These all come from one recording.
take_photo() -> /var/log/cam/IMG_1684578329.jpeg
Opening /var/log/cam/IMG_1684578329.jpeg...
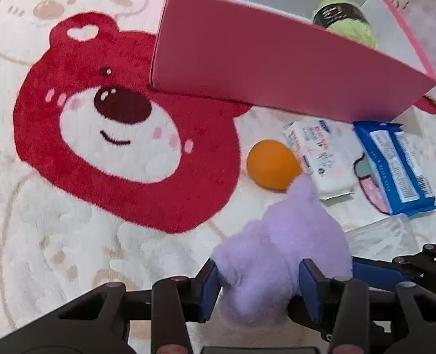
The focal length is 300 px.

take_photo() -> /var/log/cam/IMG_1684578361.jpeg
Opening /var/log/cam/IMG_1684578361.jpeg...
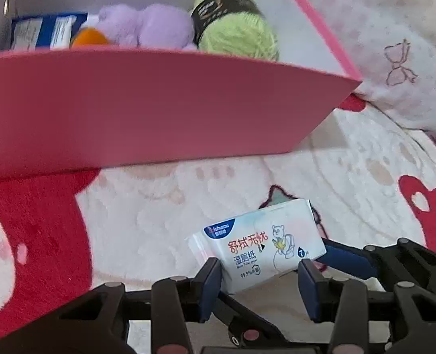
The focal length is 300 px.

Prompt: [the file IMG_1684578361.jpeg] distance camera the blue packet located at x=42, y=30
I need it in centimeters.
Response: 21.6 cm

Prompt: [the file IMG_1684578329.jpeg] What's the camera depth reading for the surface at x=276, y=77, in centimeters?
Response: 25.2 cm

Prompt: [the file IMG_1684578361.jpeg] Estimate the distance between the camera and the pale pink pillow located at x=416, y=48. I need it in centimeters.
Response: 33.7 cm

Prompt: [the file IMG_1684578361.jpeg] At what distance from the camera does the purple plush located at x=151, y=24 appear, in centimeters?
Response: 25.4 cm

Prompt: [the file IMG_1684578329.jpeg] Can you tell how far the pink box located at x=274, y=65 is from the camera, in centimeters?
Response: 23.8 cm

